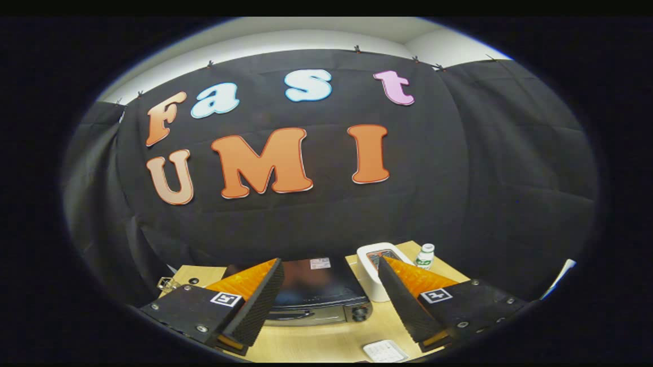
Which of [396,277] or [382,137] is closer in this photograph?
[396,277]

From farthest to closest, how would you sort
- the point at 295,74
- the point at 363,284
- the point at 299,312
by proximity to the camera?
the point at 295,74 > the point at 363,284 > the point at 299,312

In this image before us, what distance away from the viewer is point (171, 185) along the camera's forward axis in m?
0.624

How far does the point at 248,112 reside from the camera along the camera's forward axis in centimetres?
62.7

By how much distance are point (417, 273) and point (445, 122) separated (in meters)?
0.958

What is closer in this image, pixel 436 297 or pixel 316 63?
pixel 436 297

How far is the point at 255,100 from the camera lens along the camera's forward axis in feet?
2.042

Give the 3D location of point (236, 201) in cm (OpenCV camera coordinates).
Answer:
(-36.2, 7.5, 68.0)

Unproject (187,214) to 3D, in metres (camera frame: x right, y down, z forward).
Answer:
(-0.632, 0.146, 0.657)

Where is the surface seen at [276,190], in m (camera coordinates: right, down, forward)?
(-0.192, 0.031, 0.696)

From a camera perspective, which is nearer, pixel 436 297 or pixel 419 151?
pixel 436 297

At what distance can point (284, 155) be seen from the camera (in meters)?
0.673

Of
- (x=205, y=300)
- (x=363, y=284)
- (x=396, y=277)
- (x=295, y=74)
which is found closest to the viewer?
(x=205, y=300)

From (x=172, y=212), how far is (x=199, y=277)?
37.8cm

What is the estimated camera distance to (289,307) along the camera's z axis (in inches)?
11.39

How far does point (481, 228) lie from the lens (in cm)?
76.5

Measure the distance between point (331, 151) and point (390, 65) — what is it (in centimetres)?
58.3

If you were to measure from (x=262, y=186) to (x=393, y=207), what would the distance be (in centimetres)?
56.9

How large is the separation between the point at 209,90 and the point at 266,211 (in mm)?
668

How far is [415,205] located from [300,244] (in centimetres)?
57.3

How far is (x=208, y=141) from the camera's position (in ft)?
2.036

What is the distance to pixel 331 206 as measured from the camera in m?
0.740

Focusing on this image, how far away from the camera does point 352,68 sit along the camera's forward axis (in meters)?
0.650
